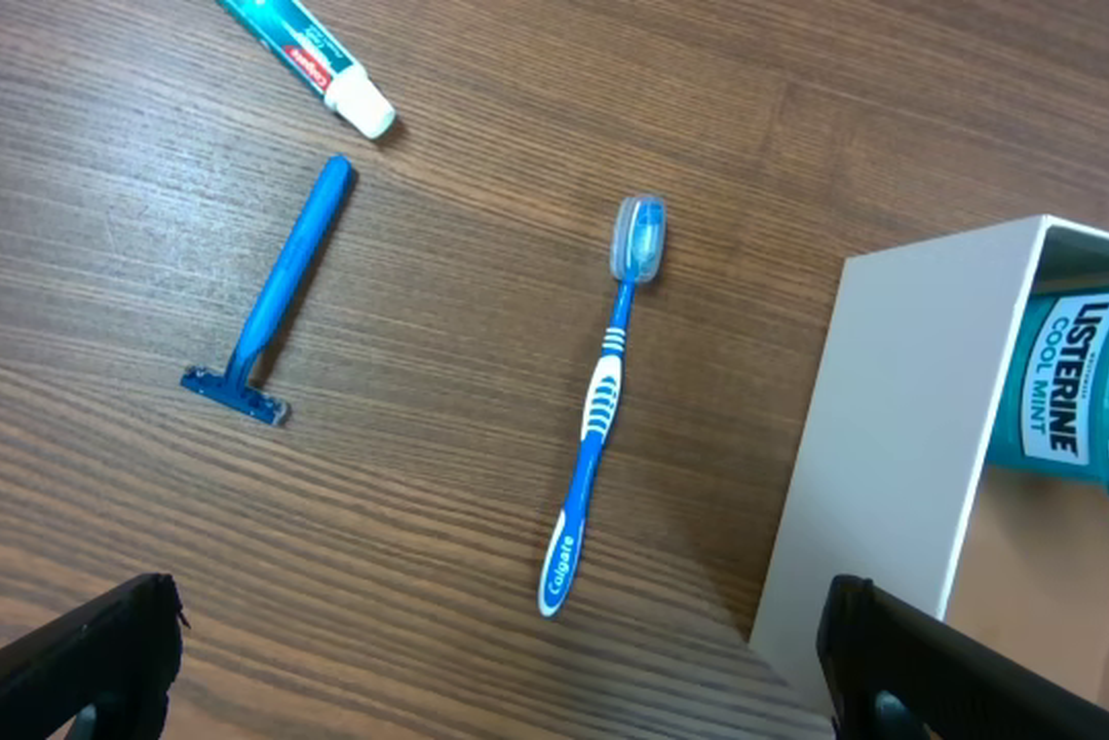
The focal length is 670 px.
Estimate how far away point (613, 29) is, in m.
0.294
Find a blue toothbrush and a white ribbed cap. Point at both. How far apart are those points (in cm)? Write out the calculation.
Blue toothbrush: at (641, 216), depth ≈ 27.4 cm
White ribbed cap: at (354, 95), depth ≈ 26.5 cm
Gap across the image ≈ 12.5 cm
Depth gap = 27.4 - 26.5 = 0.9 cm
Total distance = sqrt(gap across the image^2 + depth gap^2) = sqrt(12.5^2 + 0.9^2) = 12.5 cm
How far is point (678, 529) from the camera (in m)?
0.301
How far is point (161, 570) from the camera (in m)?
0.280
